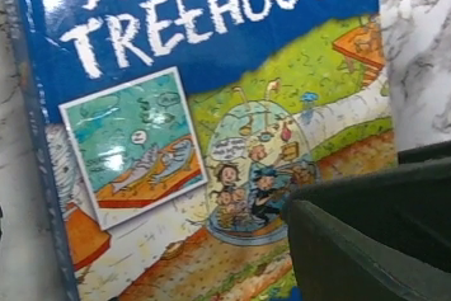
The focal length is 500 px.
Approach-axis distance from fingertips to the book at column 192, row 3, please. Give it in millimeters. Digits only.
50
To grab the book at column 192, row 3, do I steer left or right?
right
